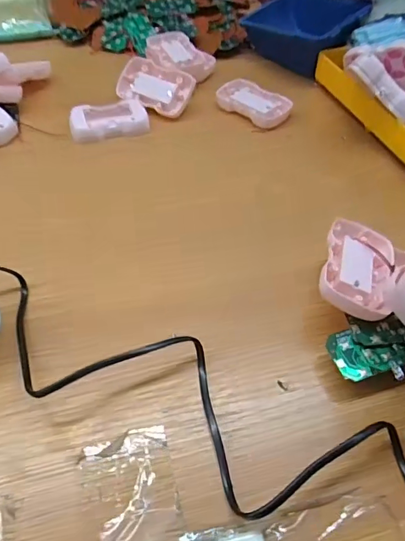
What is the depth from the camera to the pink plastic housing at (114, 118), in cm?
49.1
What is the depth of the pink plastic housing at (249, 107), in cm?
52.0
